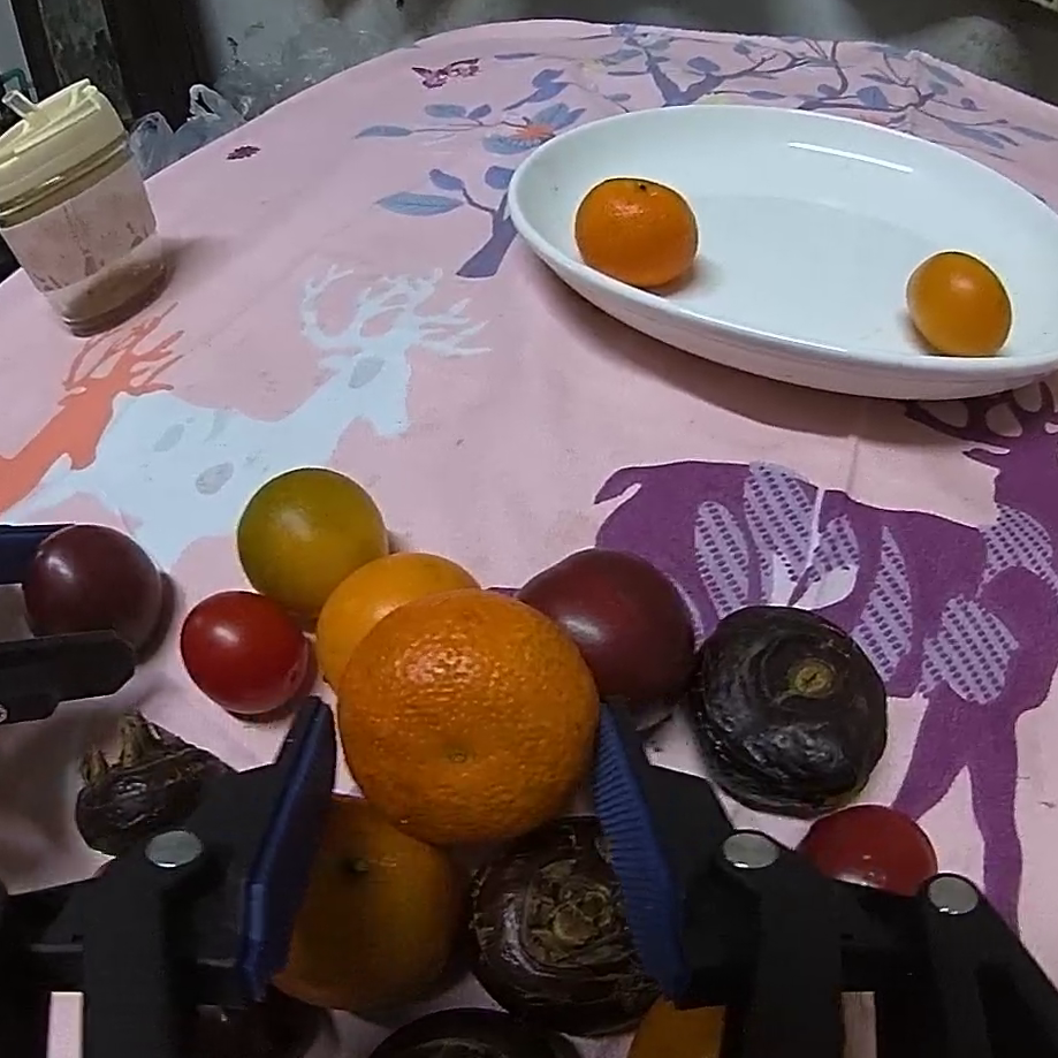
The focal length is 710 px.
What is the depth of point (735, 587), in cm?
16.8
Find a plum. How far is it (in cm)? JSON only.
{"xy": [92, 584], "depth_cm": 16.8}
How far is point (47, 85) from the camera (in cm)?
135.7
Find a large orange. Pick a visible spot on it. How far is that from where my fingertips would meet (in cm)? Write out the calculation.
Where the fingertips would meet: at (471, 732), depth ≈ 12.9 cm
Large orange: at (466, 714), depth ≈ 10.5 cm
Ahead = object depth − fingertip depth = 10.5 − 12.9 = -2.4 cm
Right of the fingertips ≈ -0.1 cm
Down from the fingertips ≈ -1.0 cm
Straight-line distance = √(ahead² + right² + down²) = √((-2.4)² + (-0.1)² + (-1.0)²) = 2.6 cm
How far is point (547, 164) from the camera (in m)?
0.290
